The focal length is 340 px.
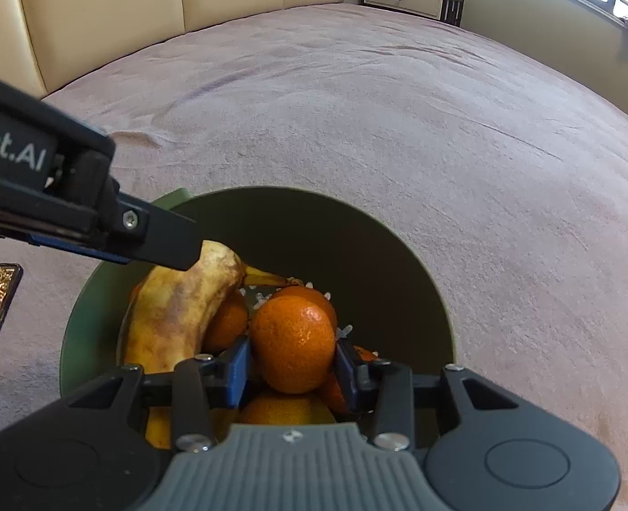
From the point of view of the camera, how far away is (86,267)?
0.249 m

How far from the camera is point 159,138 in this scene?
386mm

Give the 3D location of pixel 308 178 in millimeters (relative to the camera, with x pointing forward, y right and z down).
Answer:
(333, -5, -77)

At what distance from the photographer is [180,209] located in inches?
7.61

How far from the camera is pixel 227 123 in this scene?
410mm

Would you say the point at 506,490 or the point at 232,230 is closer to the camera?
the point at 506,490

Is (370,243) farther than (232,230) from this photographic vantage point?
No

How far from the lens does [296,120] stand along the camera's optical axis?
418mm

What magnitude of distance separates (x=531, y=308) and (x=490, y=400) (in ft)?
0.713

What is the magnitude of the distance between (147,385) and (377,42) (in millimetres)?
908

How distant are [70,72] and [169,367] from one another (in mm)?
901

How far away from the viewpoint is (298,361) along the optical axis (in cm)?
12.6

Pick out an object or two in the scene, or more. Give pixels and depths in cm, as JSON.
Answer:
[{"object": "brown-spotted banana", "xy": [176, 309], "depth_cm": 13.4}, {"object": "green bowl", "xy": [388, 250], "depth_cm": 17.8}, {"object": "cream padded headboard", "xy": [118, 7], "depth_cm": 59.3}, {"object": "orange", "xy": [293, 340], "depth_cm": 12.7}]

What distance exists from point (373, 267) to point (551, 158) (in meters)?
0.434

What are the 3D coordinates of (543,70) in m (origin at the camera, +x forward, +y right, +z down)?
(0.831, 0.796, -0.636)

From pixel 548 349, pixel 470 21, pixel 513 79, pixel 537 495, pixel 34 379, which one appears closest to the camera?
pixel 537 495

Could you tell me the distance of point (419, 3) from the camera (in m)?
1.323

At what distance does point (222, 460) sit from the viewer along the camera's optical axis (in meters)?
0.050
